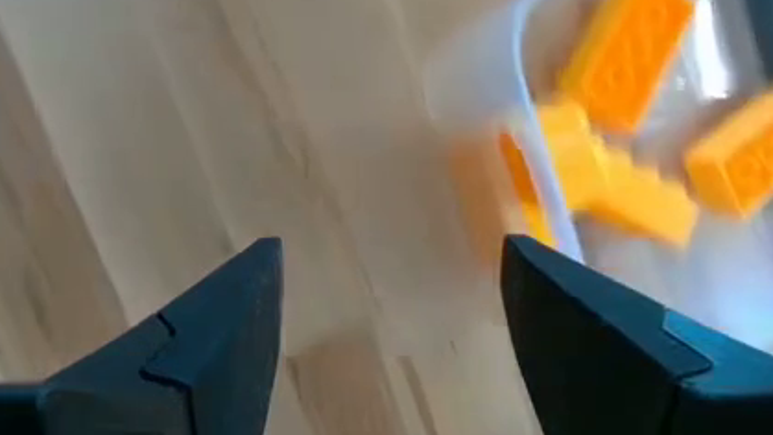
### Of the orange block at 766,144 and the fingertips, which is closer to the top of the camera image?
the orange block at 766,144

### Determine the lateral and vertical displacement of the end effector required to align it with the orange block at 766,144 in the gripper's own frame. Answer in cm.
right by 19.0 cm and down by 3.6 cm

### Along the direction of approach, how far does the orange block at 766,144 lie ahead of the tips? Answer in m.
0.167 m

